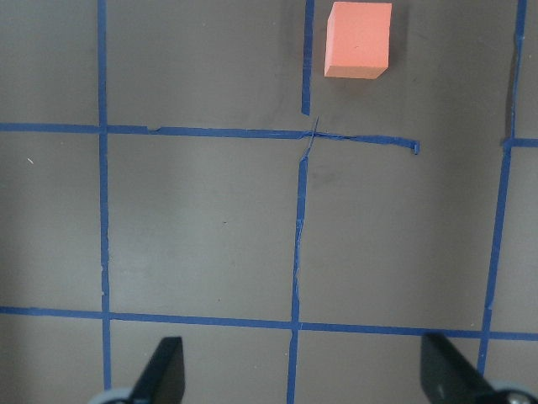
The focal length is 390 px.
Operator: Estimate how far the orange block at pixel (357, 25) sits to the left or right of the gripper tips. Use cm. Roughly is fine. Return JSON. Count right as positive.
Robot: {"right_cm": 7}
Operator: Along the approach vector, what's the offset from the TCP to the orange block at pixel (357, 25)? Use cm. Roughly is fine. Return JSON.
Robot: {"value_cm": 25}
